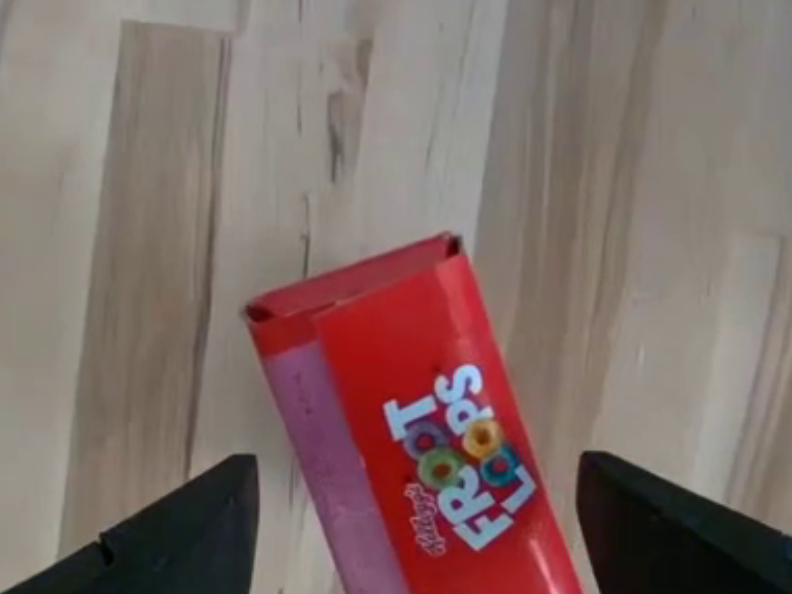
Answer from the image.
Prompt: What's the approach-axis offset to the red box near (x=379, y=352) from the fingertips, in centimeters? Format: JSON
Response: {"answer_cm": 0.8}

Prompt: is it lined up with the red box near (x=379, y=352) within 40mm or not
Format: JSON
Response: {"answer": true}

